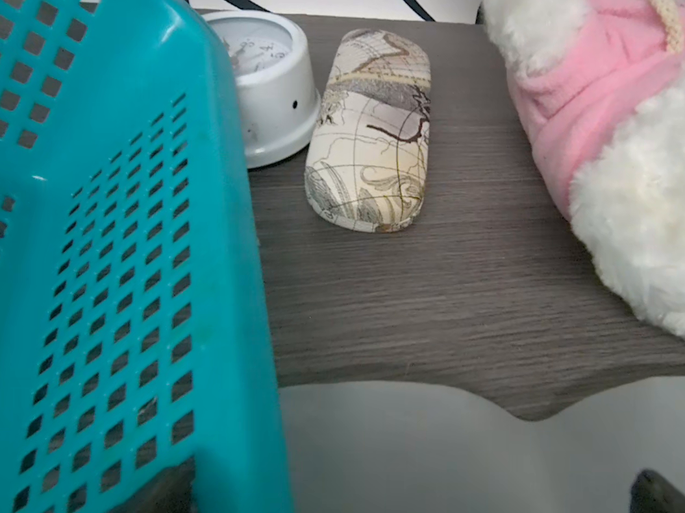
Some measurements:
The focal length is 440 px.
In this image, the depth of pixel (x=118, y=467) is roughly 0.126 meters.
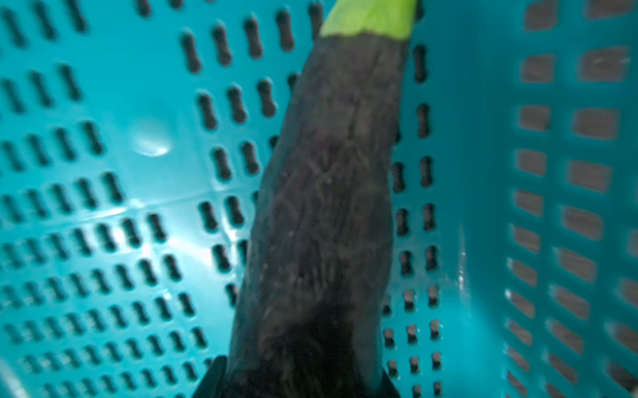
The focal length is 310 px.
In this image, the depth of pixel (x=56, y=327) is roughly 0.116 meters.
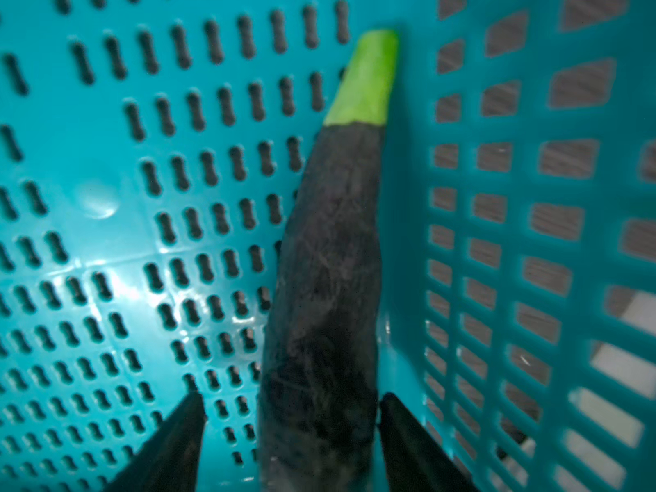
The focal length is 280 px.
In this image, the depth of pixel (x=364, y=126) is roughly 0.075 meters.
